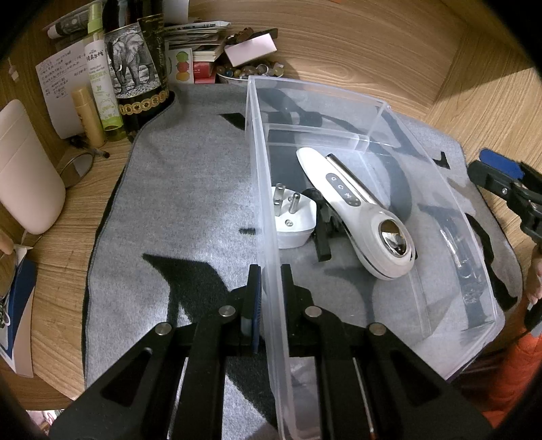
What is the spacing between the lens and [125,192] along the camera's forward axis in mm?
168

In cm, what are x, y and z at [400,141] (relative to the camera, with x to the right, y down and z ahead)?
(13.7, -8.3, 17.8)

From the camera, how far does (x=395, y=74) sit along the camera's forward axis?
12.39 inches

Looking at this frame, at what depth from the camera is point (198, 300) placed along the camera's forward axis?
12.9cm

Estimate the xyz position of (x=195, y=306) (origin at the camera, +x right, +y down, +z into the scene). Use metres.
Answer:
(-0.052, 0.059, 0.126)

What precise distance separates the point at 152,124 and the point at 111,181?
8.1 cm

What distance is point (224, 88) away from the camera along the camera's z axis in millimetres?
241

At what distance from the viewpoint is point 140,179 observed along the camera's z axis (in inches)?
6.98

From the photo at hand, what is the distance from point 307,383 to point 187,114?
309 millimetres

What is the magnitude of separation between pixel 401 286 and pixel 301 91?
0.209 metres

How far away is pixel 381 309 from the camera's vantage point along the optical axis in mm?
141

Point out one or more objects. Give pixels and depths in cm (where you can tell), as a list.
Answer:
- grey mat (190, 189): 17.8 cm
- clear bin (338, 142)

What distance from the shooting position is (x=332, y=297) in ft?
0.470

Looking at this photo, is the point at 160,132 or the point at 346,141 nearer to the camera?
the point at 160,132

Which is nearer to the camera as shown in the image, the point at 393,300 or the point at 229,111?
the point at 393,300

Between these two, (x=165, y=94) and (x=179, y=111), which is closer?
(x=165, y=94)

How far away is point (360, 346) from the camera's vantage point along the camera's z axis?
0.206ft

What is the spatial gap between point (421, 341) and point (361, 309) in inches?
2.98
